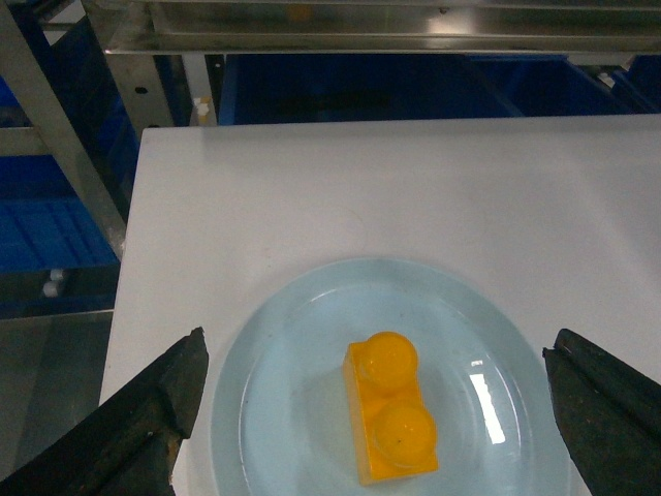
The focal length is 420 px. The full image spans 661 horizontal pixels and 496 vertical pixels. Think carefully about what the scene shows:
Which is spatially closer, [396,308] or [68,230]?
[396,308]

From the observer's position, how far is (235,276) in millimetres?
272

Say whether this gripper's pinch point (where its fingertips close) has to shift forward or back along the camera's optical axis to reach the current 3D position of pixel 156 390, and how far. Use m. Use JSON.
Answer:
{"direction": "back", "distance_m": 0.021}

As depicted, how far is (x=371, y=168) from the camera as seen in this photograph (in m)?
0.341

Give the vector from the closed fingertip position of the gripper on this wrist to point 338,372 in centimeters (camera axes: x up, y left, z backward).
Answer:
(-4.1, 1.0, -13.5)

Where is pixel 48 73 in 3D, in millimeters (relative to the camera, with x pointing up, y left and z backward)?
(179, 280, -402)

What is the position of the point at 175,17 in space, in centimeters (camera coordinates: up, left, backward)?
(16.4, 11.1, -28.1)

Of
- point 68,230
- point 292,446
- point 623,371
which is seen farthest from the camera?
point 68,230

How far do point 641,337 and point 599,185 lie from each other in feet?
0.466

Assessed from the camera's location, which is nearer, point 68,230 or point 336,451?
point 336,451

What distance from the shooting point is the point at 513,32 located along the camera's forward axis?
0.318m

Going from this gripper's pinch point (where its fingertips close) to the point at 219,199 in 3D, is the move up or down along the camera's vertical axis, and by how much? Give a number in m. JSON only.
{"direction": "up", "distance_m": 0.067}

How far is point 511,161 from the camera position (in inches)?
14.32

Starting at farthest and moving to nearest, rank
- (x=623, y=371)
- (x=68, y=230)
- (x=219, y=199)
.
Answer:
1. (x=68, y=230)
2. (x=219, y=199)
3. (x=623, y=371)

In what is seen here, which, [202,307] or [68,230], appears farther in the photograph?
[68,230]

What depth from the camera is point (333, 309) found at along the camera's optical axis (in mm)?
256

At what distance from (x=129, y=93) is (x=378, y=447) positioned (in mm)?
450

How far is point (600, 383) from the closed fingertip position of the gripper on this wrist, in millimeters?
47

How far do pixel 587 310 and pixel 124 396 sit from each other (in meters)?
0.291

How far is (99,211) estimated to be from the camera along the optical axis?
1.843 feet

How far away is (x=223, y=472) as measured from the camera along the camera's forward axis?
19.3 centimetres

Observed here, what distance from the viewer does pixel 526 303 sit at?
0.916ft

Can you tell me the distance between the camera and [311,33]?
0.978ft

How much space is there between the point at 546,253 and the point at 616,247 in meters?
0.059

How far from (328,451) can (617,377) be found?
0.162 meters

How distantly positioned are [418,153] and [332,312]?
0.578 ft

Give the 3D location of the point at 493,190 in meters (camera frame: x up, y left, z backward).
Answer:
(0.056, -0.124, -0.340)
